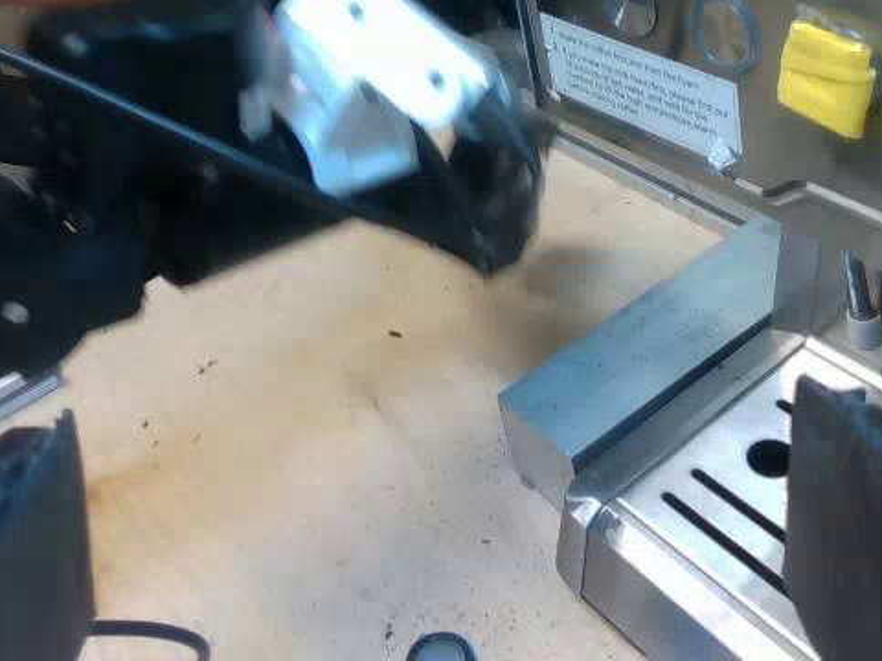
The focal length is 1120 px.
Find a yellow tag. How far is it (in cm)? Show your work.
Position in the image: (825, 74)
Edge pixels: (779, 62), (873, 93)
Apparent size = sqrt((873 - 779)^2 + (93 - 62)^2) = 99 px
Actual size: about 2.0 cm
Depth = focal length * actual size / apparent size = 1120 * 2.0 / 99 = 22.6 cm
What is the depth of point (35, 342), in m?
0.357
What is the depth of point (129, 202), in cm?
35.8
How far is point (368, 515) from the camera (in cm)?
51.6
